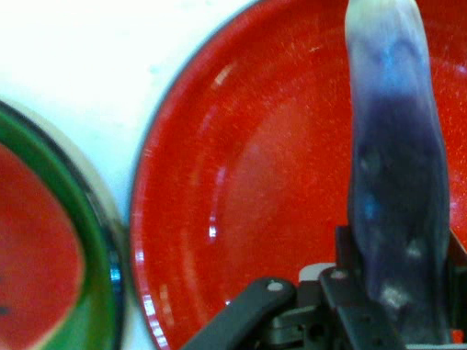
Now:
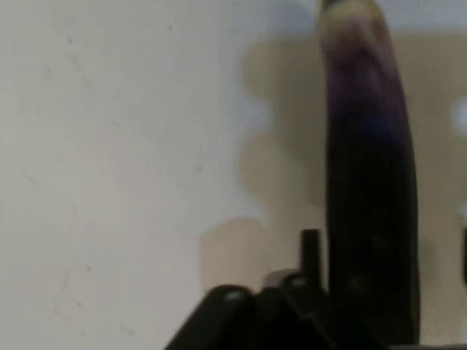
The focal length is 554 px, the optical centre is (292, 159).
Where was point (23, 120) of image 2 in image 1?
out of view
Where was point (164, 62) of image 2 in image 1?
out of view
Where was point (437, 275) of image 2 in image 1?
out of view
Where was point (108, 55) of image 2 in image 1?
out of view
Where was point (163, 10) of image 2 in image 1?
out of view
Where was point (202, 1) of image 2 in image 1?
out of view
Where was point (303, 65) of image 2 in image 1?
out of view
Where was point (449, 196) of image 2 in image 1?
out of view
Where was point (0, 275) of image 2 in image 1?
out of view
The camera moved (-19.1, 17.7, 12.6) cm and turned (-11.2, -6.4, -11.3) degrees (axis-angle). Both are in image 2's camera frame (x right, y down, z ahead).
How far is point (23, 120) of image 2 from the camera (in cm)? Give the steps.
In image 1: out of view, so can't triangulate
Depth by eye ≈ 26.1 cm
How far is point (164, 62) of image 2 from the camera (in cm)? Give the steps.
In image 1: out of view, so can't triangulate
Depth by eye ≈ 24.2 cm
